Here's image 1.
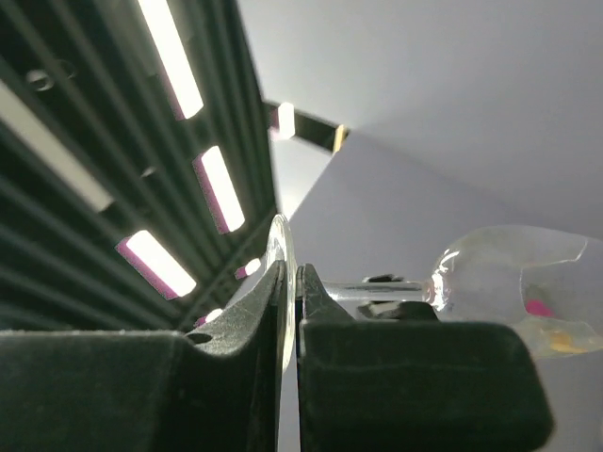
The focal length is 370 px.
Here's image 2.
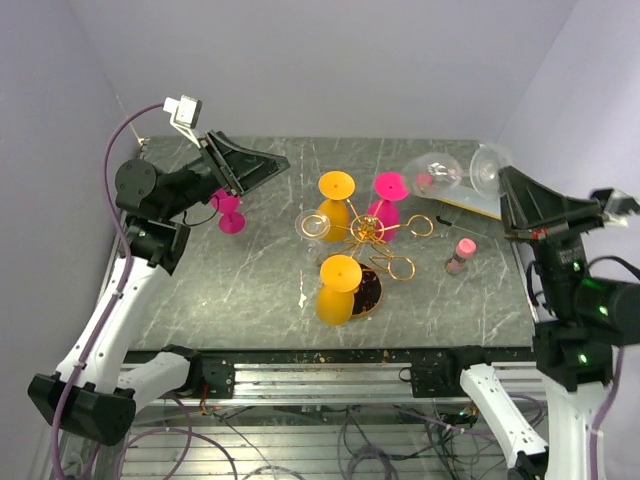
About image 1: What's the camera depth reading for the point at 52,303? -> The estimated depth of the point at 52,303 from the camera is 191.7 cm.
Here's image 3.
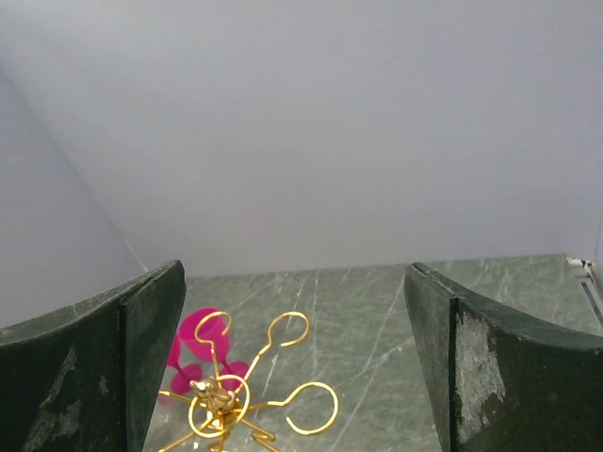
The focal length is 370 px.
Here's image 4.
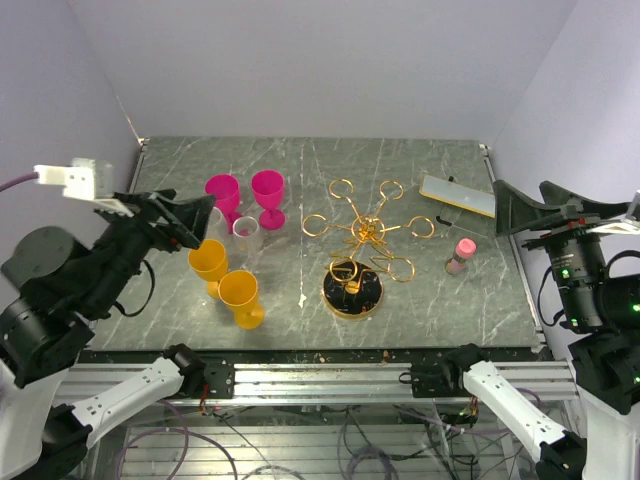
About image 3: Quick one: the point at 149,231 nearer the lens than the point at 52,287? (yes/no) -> no
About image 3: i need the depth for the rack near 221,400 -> Along the camera's viewing axis, the rack near 221,400 is 37.0 cm out.
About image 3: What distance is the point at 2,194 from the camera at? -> As far as I can tell, the point at 2,194 is 81.3 cm from the camera.
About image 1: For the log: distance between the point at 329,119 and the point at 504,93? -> distance from the point at 329,119 to the point at 504,93 is roughly 51.6 cm
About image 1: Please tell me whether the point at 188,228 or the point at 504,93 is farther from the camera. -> Of the point at 188,228 and the point at 504,93, the more remote from the camera is the point at 188,228.
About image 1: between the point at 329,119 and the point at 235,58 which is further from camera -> Checking the point at 329,119 against the point at 235,58, the farther from the camera turns out to be the point at 235,58.
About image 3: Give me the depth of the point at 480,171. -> From the lens, the point at 480,171 is about 72.8 cm away.
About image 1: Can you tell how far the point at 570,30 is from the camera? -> As far as I can tell, the point at 570,30 is 58.7 cm from the camera.
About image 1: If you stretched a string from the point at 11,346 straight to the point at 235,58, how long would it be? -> As the crow flies, the point at 11,346 to the point at 235,58 is 240.0 cm.
